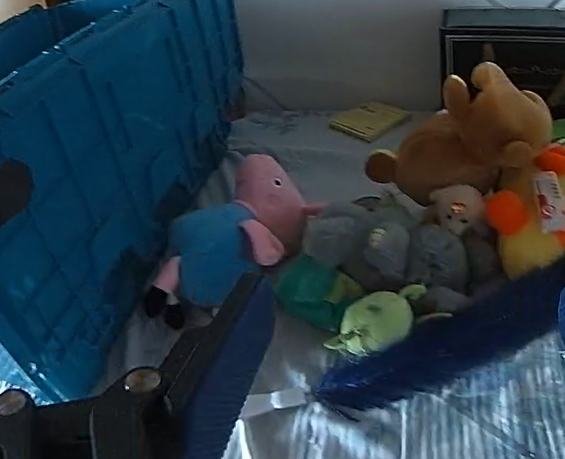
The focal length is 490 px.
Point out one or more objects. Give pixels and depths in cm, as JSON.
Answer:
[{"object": "dark blue feather", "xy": [454, 333], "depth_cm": 41.6}, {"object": "yellow notepad", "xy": [370, 121], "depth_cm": 79.7}, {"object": "brown bear plush", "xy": [470, 125], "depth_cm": 45.3}, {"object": "blue outfit", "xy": [230, 229], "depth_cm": 51.4}, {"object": "black box", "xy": [534, 53], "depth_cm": 58.5}]

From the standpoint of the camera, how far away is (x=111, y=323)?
18.11 inches

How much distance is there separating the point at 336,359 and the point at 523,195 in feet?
0.804

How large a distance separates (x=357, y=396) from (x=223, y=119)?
417mm

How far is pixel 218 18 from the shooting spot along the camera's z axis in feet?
2.092

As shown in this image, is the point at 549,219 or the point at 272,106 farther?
the point at 272,106

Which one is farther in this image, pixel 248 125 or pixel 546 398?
pixel 248 125

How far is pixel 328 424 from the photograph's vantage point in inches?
15.89

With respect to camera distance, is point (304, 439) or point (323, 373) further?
point (323, 373)

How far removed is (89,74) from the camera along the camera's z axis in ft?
1.328

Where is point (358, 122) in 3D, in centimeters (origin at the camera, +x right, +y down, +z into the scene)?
(12.6, -17.8, 80.5)

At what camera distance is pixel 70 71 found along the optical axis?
1.266 ft

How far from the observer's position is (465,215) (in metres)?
0.467

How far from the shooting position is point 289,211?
0.559m

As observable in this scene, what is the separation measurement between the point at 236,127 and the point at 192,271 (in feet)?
1.472

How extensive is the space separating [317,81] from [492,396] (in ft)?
2.171

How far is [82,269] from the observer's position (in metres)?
0.414

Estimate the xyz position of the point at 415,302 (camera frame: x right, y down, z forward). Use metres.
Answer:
(0.120, 0.069, 0.441)
